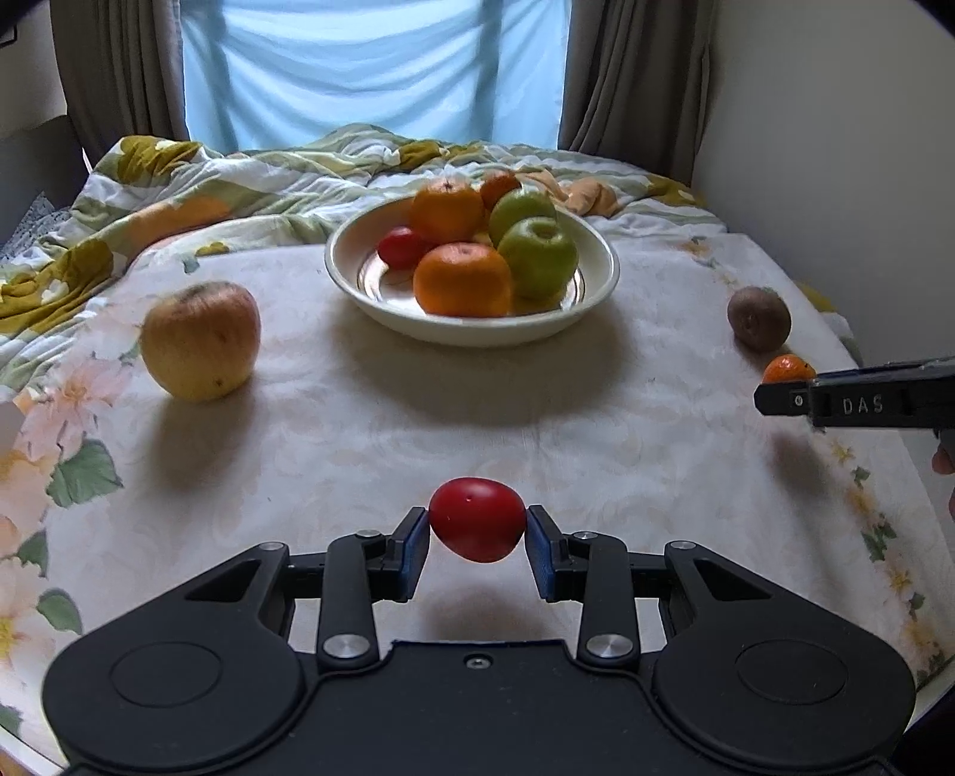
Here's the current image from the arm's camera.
The width of the red tomato-like fruit at x=478, y=518 is 3.2 cm.
Of the red tomato-like fruit at x=478, y=518 and the small red tomato at x=403, y=246, the one farther from the camera is the small red tomato.
The bowl at x=442, y=329 has a depth from the camera of 22.8 cm.
